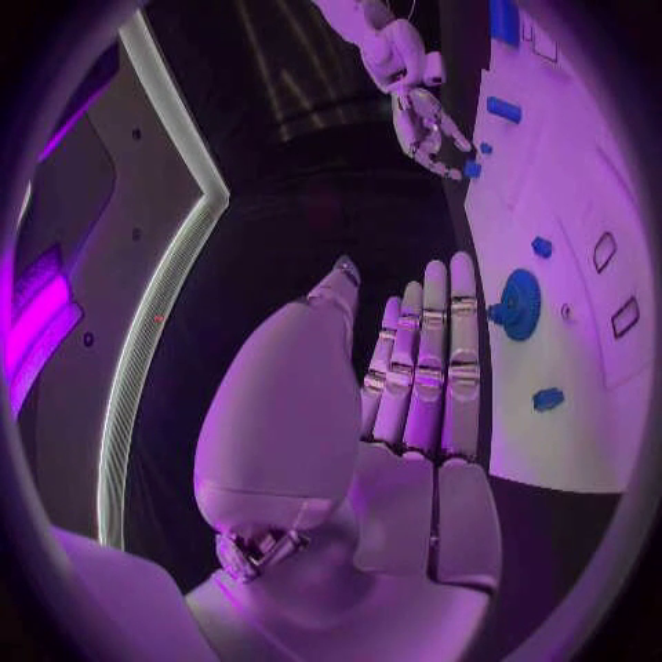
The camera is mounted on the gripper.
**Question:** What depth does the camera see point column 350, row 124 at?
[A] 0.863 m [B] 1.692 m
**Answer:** [A] 0.863 m

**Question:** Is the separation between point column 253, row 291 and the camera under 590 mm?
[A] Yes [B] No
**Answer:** [B] No

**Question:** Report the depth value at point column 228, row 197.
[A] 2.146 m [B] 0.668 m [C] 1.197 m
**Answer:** [C] 1.197 m

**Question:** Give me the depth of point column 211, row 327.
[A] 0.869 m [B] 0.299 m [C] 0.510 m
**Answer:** [A] 0.869 m

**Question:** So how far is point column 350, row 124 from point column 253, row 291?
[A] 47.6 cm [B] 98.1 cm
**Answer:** [B] 98.1 cm

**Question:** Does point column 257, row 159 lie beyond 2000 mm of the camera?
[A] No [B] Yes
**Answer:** [A] No

